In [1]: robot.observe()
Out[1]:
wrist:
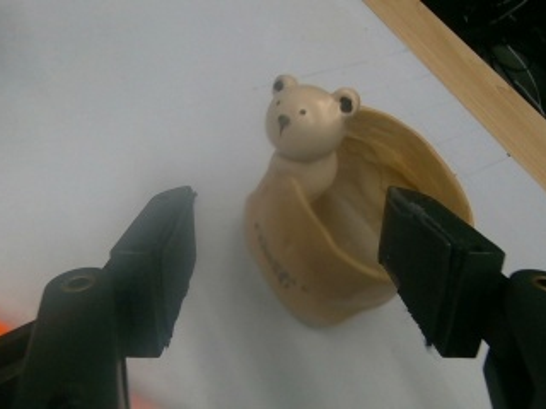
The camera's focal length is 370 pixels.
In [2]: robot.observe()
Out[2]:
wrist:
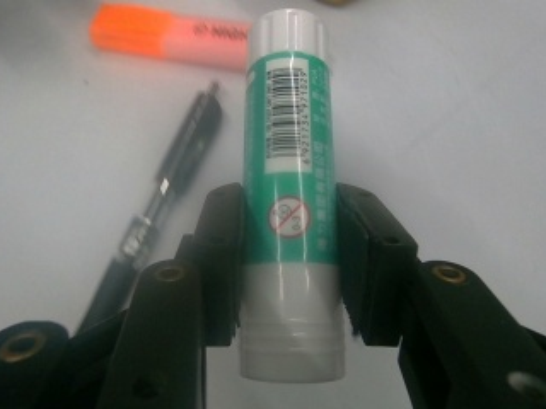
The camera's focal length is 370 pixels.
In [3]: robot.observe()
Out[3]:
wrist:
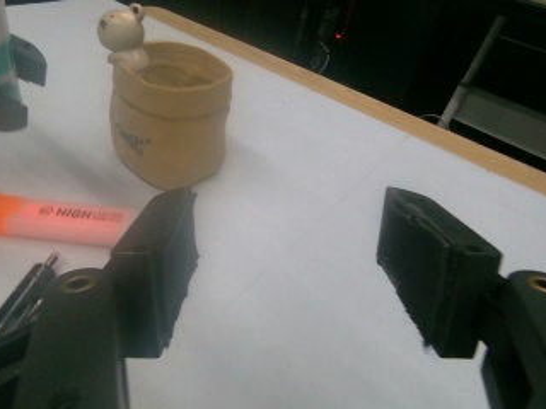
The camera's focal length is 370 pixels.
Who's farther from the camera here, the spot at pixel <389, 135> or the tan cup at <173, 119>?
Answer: The spot at pixel <389, 135>
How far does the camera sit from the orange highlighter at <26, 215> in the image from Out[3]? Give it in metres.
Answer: About 0.198 metres
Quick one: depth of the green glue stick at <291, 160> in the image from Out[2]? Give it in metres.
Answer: About 0.095 metres
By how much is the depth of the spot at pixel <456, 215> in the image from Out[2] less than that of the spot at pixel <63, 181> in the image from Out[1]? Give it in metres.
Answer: 0.034 metres
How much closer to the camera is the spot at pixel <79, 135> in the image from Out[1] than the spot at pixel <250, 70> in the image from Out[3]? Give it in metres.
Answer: 0.232 metres
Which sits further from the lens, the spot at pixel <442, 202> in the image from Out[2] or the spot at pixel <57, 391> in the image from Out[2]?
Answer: The spot at pixel <442, 202> in the image from Out[2]
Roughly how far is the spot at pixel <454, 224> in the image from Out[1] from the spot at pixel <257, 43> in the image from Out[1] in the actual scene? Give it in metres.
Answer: About 0.247 metres
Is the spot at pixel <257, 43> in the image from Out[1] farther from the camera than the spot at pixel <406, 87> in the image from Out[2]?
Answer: Yes
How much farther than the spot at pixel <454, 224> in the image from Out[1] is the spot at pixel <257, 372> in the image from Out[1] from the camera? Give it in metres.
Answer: About 0.086 metres
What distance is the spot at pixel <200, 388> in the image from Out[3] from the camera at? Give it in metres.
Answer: About 0.161 metres
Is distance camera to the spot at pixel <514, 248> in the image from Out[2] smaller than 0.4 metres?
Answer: Yes
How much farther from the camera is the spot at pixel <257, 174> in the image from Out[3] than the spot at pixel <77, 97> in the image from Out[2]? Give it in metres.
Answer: 0.105 metres
